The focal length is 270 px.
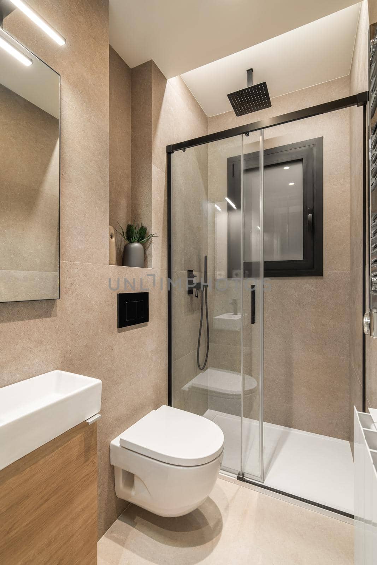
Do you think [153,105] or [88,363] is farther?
[153,105]

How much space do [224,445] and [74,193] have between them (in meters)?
1.77

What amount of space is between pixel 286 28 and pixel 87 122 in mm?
1270

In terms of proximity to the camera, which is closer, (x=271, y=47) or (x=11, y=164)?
(x=11, y=164)

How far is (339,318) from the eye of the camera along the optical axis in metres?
2.05

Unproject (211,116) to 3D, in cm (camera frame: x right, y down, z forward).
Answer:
(21, -157, 260)

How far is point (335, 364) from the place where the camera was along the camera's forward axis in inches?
81.4

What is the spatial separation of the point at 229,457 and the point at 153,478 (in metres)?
0.76

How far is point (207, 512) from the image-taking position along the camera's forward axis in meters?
1.44

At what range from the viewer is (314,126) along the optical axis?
2.15m

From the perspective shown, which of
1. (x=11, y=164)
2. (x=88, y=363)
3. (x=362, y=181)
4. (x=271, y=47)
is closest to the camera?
(x=11, y=164)

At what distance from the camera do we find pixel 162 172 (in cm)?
184

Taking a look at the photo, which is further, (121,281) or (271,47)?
(271,47)

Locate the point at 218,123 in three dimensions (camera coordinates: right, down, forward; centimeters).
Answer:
(28, -149, 257)

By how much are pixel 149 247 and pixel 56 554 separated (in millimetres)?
1393

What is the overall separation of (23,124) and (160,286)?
43.3 inches

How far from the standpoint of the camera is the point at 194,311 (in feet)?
6.12

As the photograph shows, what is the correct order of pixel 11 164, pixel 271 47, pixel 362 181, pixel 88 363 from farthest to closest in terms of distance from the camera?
pixel 271 47
pixel 362 181
pixel 88 363
pixel 11 164

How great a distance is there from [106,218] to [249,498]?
1715mm

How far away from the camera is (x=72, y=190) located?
1.17 meters

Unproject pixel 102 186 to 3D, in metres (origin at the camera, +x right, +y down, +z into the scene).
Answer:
(-0.42, -0.47, 1.34)

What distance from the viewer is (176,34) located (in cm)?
156

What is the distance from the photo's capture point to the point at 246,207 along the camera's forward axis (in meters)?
1.69
